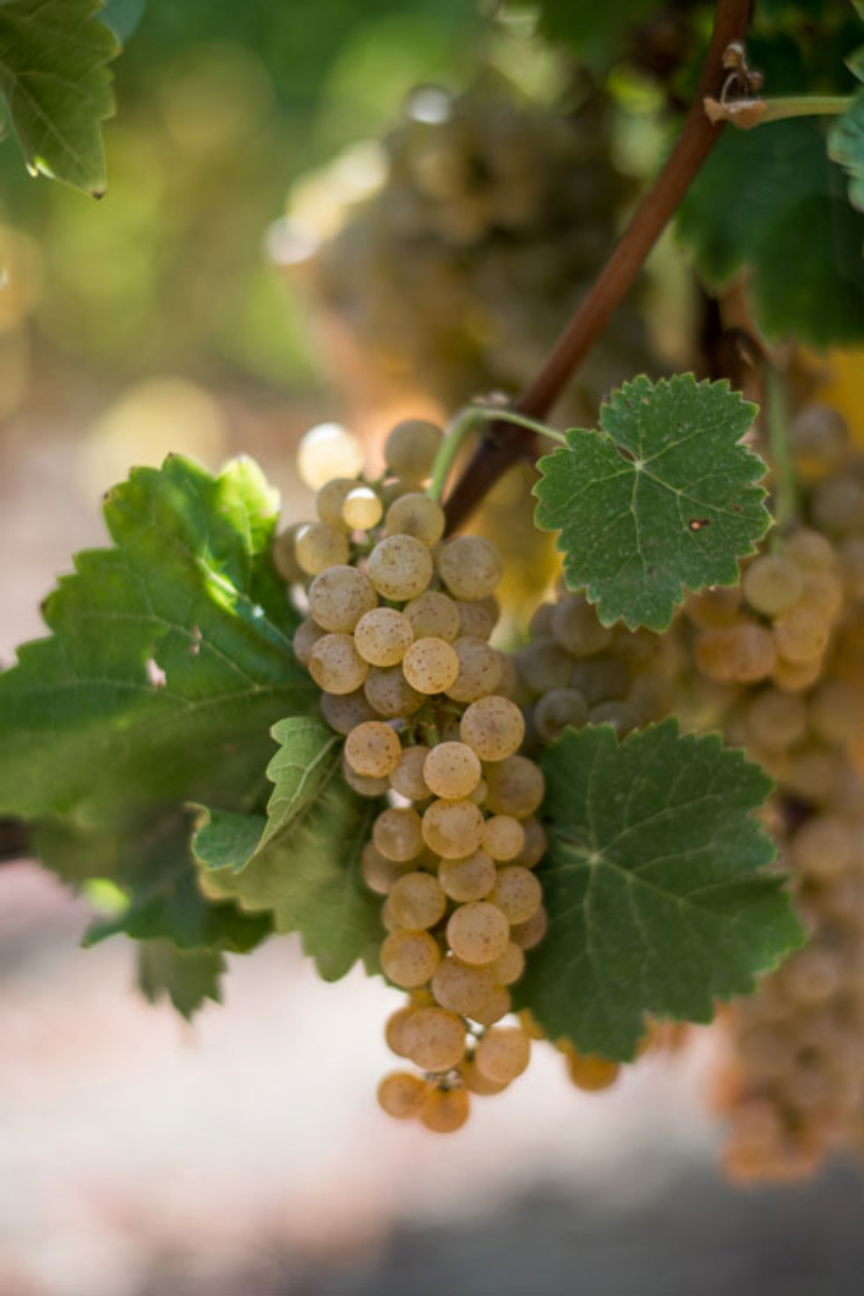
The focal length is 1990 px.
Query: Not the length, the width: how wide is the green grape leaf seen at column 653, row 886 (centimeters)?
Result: 7.5 cm
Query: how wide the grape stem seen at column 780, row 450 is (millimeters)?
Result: 4 mm
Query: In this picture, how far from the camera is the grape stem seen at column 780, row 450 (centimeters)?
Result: 50.2 cm
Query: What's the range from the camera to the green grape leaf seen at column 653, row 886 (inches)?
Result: 17.2 in
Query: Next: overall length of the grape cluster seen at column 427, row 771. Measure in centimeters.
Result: 14.8 cm
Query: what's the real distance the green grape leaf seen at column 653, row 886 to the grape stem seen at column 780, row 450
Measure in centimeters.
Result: 12.7 cm
